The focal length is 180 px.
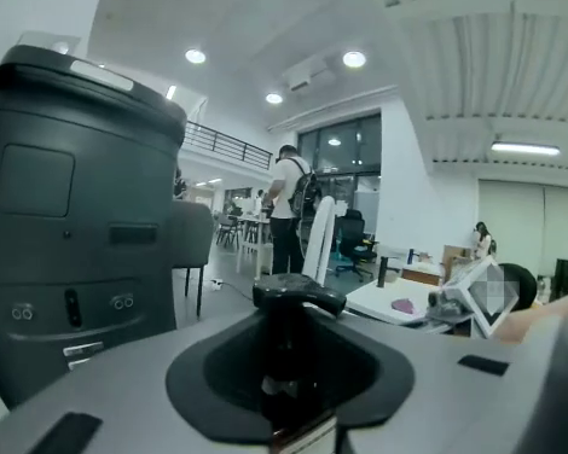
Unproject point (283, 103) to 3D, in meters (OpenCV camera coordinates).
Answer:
(-0.023, -4.108, 5.293)

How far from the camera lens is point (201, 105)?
4.755 m

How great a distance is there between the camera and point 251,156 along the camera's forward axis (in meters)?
6.367

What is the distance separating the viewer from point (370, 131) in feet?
15.596

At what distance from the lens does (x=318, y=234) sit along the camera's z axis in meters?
0.220

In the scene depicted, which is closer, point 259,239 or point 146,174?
point 146,174

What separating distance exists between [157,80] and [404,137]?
685.6 centimetres

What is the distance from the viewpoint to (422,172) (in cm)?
362.5

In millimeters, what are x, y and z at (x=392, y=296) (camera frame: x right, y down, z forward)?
(560, 365, 831)

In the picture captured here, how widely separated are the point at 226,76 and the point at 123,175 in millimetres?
5828

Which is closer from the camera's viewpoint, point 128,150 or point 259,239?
point 128,150

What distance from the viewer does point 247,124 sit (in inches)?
235.39

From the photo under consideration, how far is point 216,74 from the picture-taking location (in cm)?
400.6

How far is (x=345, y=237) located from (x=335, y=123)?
4382 millimetres

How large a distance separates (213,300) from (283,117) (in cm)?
645.0

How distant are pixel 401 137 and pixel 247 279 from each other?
16.059ft

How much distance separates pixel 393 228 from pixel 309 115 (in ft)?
14.618

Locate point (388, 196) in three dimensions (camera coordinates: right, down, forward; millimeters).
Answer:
(2667, -777, 4214)

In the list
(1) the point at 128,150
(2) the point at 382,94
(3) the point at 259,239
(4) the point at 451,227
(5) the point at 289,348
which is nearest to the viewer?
(5) the point at 289,348

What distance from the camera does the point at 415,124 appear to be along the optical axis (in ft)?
7.069

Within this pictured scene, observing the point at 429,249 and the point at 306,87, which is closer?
the point at 429,249

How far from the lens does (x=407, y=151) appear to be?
382.5 cm

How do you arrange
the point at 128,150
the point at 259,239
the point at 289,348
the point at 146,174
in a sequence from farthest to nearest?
the point at 259,239 → the point at 146,174 → the point at 128,150 → the point at 289,348
